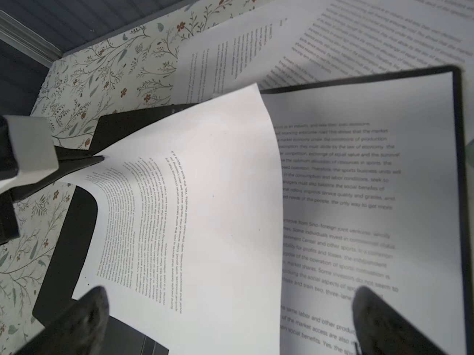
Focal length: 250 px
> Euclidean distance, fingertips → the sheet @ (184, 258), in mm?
172 mm
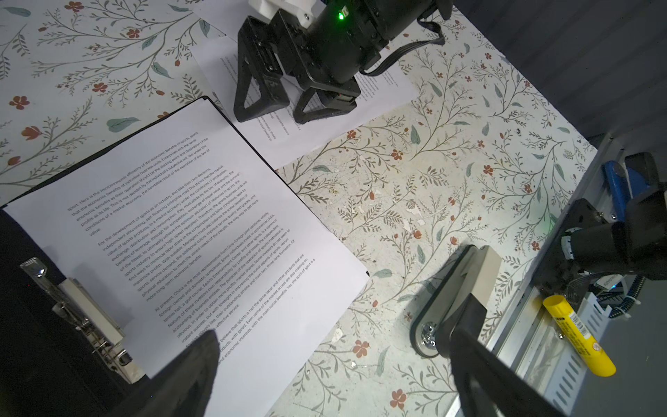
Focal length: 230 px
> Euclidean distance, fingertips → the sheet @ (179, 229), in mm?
232 mm
